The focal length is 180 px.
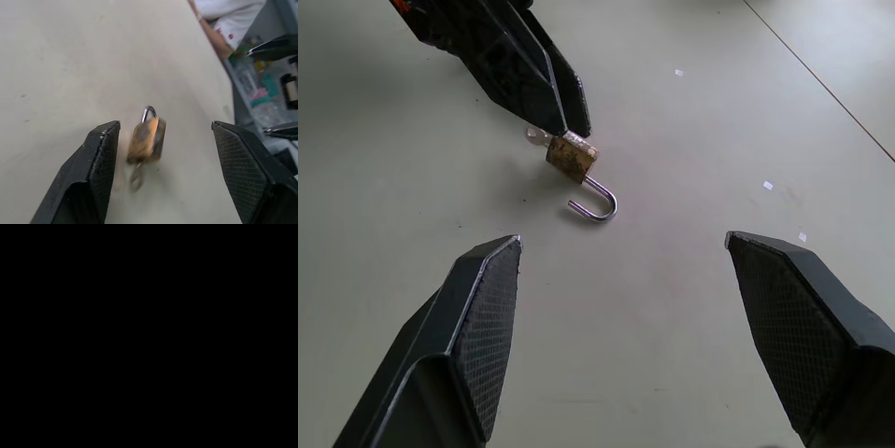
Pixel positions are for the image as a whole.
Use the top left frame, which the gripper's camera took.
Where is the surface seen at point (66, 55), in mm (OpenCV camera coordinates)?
(-49, -35, 110)

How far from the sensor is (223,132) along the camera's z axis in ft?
0.292

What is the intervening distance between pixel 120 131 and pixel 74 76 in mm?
42

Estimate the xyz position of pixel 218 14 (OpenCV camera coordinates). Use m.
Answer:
(0.316, -0.451, 0.829)

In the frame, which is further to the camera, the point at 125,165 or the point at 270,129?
the point at 270,129

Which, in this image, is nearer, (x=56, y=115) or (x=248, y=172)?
(x=248, y=172)

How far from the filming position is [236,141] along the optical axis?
0.250 feet

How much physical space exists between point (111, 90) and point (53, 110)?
42 mm

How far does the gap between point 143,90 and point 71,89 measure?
6.2 cm

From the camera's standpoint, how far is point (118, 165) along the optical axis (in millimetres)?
101

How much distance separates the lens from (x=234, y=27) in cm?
84.5

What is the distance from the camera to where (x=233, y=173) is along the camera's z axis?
0.077 m

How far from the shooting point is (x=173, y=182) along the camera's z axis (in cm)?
12.7

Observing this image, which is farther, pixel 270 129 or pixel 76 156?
pixel 270 129

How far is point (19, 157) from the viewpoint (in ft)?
0.242

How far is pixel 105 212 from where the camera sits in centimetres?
7.2

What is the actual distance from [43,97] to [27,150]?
0.088 feet
